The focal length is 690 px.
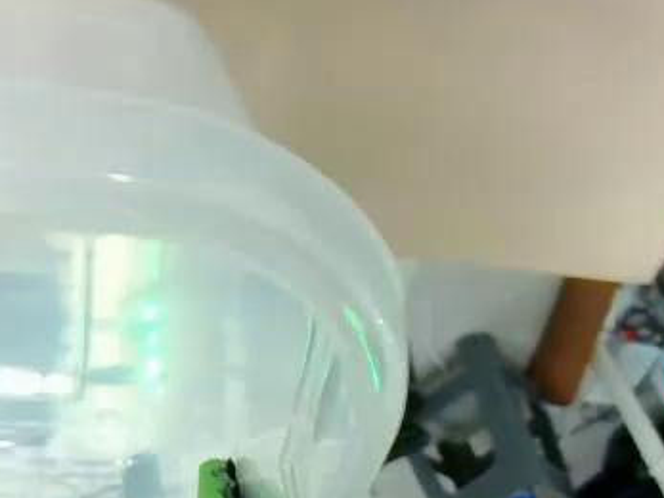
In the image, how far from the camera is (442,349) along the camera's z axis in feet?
5.30

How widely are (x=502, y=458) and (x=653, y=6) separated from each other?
4.485 ft

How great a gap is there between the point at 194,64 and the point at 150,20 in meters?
0.02

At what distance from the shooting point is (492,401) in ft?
5.12

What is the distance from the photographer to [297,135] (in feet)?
0.95

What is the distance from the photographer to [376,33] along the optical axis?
269 mm

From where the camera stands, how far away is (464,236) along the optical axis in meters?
0.34

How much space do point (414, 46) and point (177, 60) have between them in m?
0.09

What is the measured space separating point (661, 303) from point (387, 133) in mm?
1603

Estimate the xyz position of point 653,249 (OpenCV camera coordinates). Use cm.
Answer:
(18.4, -0.4, 36.8)

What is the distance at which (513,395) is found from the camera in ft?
5.21

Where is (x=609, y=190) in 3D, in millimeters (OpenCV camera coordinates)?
(143, -33, 338)

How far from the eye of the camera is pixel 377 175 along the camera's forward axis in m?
0.31

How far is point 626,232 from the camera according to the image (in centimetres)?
35.7

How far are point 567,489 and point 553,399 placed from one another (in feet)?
0.81

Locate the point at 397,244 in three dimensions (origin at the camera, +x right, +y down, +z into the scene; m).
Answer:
(0.031, -0.003, 0.333)

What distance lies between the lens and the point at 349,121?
28.9 centimetres

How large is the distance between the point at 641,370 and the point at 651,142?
1693mm
